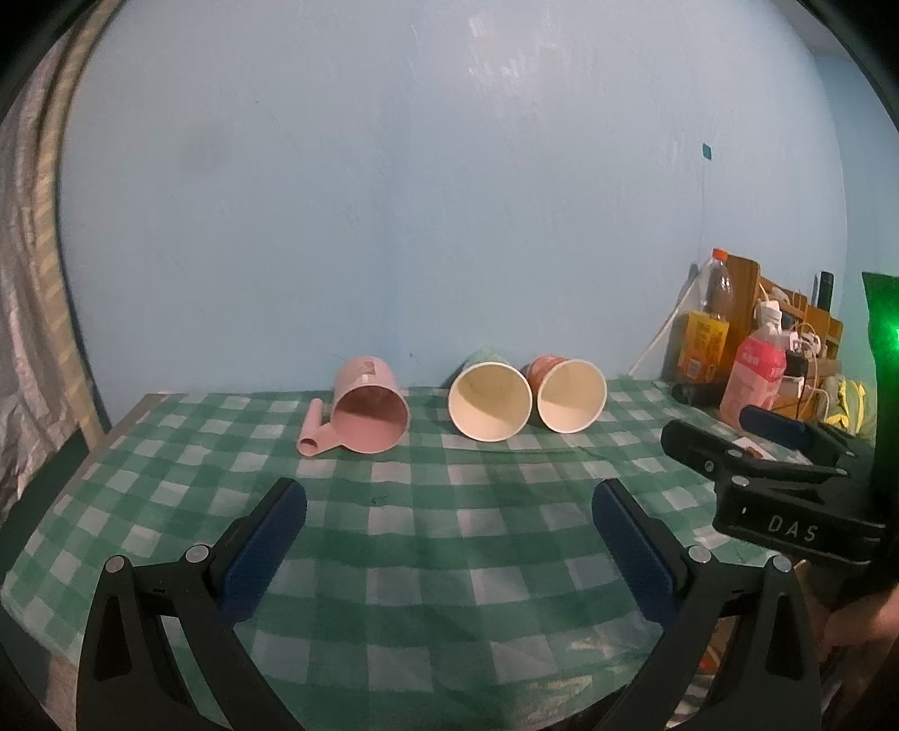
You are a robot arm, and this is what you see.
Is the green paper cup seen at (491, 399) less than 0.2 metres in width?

yes

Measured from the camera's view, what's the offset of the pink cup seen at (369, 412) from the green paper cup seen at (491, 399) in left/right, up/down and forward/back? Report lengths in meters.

left 0.140 metres; down 0.015 metres; back 0.001 metres

